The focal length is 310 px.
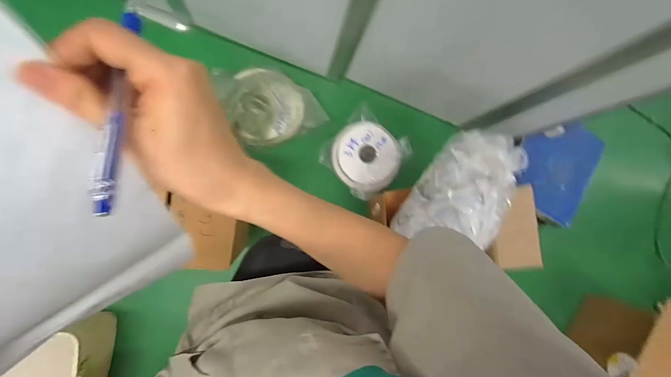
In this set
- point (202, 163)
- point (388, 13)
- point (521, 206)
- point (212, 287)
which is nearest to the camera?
point (202, 163)

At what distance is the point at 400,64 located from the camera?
1280 mm

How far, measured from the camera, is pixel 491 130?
1.502 meters

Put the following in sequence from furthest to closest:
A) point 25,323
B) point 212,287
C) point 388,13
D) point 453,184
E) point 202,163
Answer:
point 388,13 > point 453,184 > point 212,287 > point 25,323 > point 202,163

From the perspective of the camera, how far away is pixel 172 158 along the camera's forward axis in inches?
7.11

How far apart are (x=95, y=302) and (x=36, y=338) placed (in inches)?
1.94

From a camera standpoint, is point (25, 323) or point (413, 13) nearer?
point (25, 323)

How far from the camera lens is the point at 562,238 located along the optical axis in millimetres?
1497

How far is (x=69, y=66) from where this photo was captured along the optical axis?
0.162m

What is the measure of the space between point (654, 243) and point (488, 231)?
1.688 metres

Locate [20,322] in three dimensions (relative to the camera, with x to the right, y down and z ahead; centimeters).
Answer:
(-26.5, 11.3, 26.0)

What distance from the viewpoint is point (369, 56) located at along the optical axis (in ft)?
4.315

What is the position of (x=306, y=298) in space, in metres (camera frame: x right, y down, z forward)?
(-0.033, 0.128, 0.360)

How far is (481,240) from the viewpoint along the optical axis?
1.041m

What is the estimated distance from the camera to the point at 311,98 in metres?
1.425

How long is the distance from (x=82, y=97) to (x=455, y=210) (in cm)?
102.0

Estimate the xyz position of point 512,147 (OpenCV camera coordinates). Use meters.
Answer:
(0.635, -0.148, 1.108)

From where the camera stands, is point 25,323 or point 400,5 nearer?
point 25,323

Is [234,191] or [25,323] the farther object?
[25,323]

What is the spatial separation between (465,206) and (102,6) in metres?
2.444

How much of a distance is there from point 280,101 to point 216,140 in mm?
1212

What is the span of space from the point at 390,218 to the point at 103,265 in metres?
1.051

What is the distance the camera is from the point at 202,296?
1.353ft
